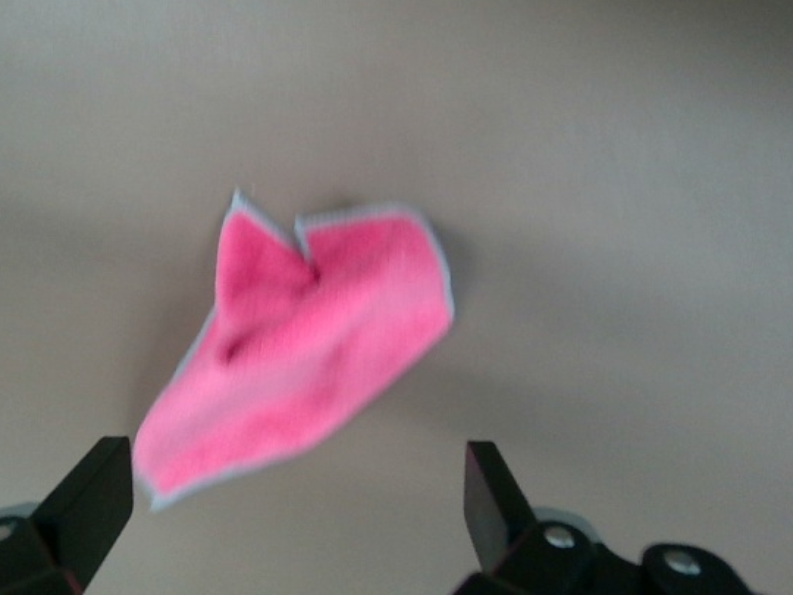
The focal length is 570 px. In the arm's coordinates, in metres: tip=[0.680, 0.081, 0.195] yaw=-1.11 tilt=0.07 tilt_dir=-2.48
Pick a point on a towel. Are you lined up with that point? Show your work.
Towel: at (326, 312)
Where the gripper would land: (314, 311)
Error right in the image ~ 0.006 m
Error up in the image ~ -0.001 m
Image right, in the arm's axes = (cos(yaw), sin(yaw)) = (cos(-1.11), sin(-1.11)) = (0.445, -0.896)
Image up, in the arm's axes = (-sin(yaw), cos(yaw)) = (0.896, 0.445)
Move = error right * image right + error up * image up = 0.006 * (0.445, -0.896) + (-0.001) * (0.896, 0.445) = (0.002, -0.006) m
Target = tip + move = (0.680, 0.081) + (0.002, -0.006) = (0.682, 0.075) m
Distance to move = sqrt(0.002**2 + (-0.006)**2) = 0.006 m
Lined up (within 0.02 m)? 0.006 < 0.02, so yes
